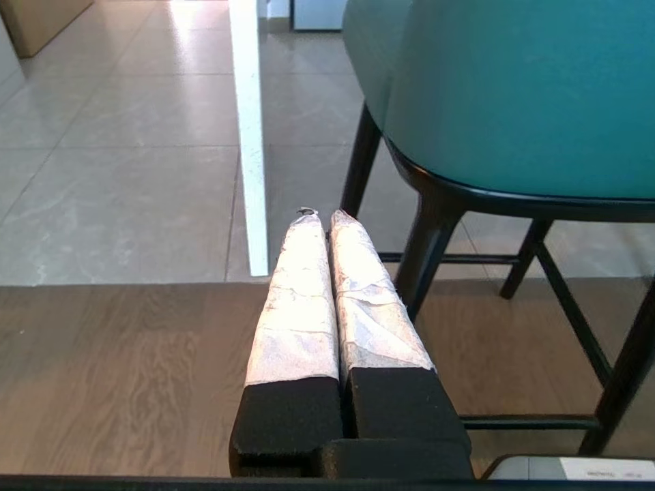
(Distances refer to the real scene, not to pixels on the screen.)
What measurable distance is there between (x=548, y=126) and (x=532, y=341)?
779mm

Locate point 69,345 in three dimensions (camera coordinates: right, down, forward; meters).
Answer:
(-0.538, 0.209, 0.868)

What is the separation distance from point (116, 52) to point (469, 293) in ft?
6.462

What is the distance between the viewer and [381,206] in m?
1.283

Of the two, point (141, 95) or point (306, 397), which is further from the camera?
point (141, 95)

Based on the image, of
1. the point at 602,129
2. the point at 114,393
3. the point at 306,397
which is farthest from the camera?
the point at 114,393

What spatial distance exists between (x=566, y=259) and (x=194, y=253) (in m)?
0.935

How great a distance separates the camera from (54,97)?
5.506 feet

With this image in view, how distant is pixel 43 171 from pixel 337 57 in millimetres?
1374

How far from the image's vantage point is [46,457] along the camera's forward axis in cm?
71.2

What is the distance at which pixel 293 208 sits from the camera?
1.246m

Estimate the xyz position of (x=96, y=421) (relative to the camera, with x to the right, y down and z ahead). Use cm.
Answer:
(-42.2, 32.3, 76.3)

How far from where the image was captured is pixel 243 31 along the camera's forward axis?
2.223 ft

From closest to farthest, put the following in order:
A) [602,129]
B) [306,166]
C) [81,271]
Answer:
[602,129], [81,271], [306,166]

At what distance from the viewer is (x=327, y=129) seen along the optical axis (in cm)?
159.0

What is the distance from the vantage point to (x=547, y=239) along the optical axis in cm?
121.5

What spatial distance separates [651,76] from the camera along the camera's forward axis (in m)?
0.273

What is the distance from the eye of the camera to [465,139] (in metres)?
0.335

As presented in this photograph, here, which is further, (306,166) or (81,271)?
(306,166)

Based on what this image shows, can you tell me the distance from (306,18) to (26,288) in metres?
1.907

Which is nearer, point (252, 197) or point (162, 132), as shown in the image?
point (252, 197)

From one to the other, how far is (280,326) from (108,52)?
241.6 centimetres

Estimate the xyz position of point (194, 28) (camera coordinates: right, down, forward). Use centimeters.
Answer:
(-70.7, -115.8, 230.7)
